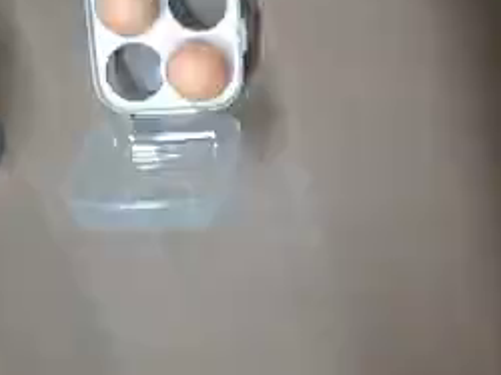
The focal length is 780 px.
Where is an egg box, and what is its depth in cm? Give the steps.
Location: (165, 17)
Opposite edges: (88, 43), (248, 27)
Size in the image = √((248 - 88)² + (43 - 27)²) = 161 px
Real size ≈ 10.8 cm
Depth = focal length × real size / size in the image = 780 × 10.8 / 161 = 52.3 cm
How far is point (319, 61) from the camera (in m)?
0.56
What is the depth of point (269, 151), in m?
0.58
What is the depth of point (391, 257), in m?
0.59
